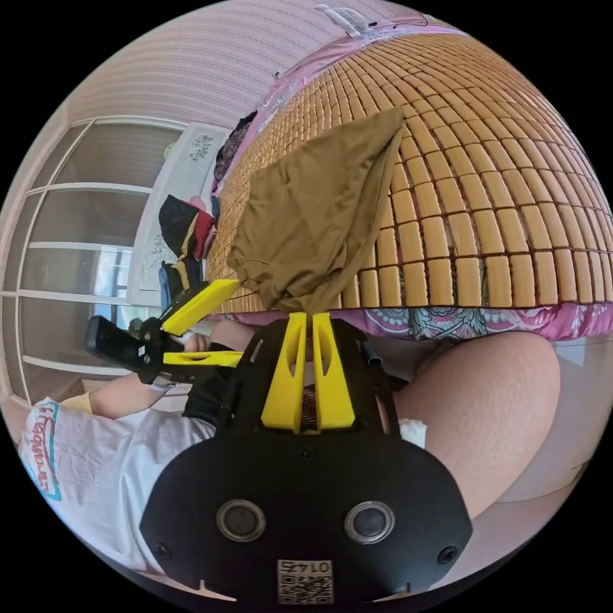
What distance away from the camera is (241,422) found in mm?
56

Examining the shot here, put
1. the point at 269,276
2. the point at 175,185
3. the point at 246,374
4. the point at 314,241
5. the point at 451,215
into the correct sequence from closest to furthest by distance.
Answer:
the point at 246,374
the point at 451,215
the point at 314,241
the point at 269,276
the point at 175,185

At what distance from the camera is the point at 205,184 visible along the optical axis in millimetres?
1165

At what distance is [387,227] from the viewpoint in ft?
0.552

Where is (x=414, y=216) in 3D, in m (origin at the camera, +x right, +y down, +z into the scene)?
(0.110, -0.097, 0.146)

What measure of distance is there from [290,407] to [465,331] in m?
0.183

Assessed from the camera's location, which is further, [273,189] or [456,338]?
[273,189]

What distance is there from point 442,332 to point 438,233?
100mm

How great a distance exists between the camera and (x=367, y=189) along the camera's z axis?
17.7cm

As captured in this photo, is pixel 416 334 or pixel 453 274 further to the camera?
pixel 416 334

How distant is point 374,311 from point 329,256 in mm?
85

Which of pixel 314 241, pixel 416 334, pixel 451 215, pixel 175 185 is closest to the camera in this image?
pixel 451 215

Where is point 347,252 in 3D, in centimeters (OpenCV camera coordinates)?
(5.0, -7.0, 20.0)

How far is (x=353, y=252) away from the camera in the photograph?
0.195 meters

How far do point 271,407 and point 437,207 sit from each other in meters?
0.207

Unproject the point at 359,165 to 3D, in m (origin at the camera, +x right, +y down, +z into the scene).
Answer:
(0.068, -0.183, 0.174)

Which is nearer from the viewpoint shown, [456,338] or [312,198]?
[456,338]

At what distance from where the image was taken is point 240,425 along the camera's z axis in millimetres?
55

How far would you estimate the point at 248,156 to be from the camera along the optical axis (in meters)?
0.610

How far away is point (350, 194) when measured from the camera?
18.9 centimetres

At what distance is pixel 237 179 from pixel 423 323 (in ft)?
3.001

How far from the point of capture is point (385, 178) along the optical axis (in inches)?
6.28

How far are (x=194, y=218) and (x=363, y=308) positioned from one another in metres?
0.953
